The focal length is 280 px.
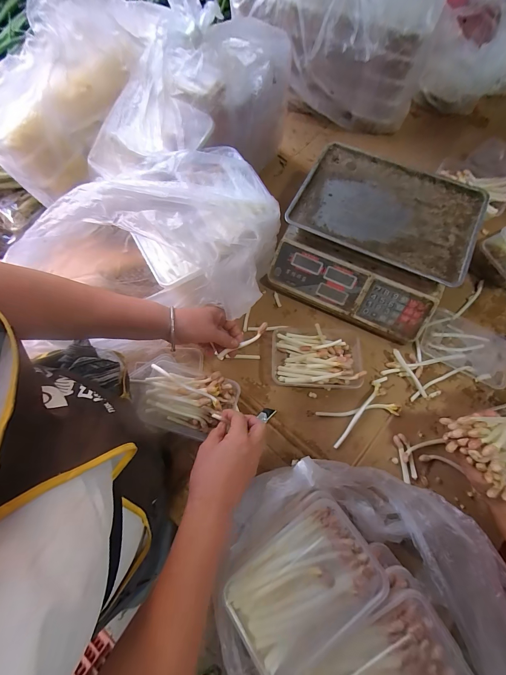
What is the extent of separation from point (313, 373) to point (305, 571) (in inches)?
11.16

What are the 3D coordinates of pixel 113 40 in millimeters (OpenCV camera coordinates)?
(-217, -461, 431)

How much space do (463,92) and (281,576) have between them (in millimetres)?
970

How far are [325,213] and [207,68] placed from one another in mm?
293

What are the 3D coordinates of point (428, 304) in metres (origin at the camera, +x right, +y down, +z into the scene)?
(0.316, -0.059, 0.500)

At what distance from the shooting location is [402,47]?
0.50 metres

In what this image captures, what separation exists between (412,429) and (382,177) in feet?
1.57

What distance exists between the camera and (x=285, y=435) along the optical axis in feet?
1.65

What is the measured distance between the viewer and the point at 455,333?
53.7 cm

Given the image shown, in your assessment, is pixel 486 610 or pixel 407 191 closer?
pixel 486 610

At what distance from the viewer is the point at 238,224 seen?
0.41 meters

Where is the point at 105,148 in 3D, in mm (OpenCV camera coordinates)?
(-258, -331, 484)

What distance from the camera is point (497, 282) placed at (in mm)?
556

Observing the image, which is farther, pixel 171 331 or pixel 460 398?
pixel 460 398

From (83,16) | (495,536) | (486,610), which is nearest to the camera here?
(486,610)

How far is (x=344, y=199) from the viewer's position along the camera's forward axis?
0.54 metres

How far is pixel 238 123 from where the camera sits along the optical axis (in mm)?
463

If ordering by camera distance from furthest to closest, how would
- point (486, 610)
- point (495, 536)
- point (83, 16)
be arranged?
point (495, 536)
point (83, 16)
point (486, 610)

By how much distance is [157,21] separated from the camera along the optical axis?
446 mm

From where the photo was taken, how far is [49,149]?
1.562ft

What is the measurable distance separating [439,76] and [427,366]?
0.61 metres

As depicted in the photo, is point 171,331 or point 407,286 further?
point 407,286

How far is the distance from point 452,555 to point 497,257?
0.51m
